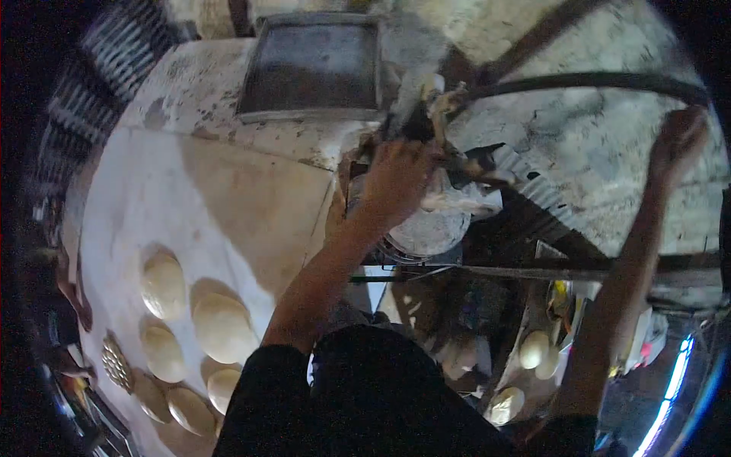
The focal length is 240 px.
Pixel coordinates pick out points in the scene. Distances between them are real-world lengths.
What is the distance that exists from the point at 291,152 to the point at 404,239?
392mm

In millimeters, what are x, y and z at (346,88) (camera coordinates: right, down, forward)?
(-99, -450, 578)

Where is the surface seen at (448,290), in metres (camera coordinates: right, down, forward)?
(0.392, 0.281, 1.291)

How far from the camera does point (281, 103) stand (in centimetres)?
56.2

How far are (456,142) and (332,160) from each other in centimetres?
97.0

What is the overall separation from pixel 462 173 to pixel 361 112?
345 millimetres

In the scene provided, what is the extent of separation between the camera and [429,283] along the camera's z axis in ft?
4.530

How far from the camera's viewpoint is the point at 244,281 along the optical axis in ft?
1.665

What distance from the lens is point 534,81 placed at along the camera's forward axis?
25.60 inches

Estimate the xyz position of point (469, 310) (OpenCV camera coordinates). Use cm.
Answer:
(48.7, 37.9, 117.9)

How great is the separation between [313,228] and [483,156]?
3.744ft

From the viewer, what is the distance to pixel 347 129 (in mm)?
601

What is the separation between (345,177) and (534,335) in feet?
3.187

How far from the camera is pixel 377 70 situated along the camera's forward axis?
562 millimetres

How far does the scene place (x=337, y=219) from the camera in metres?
0.591

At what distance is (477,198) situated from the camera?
52.5cm

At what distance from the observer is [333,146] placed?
1.951 feet

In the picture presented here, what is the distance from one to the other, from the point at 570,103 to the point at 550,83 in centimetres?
13.9
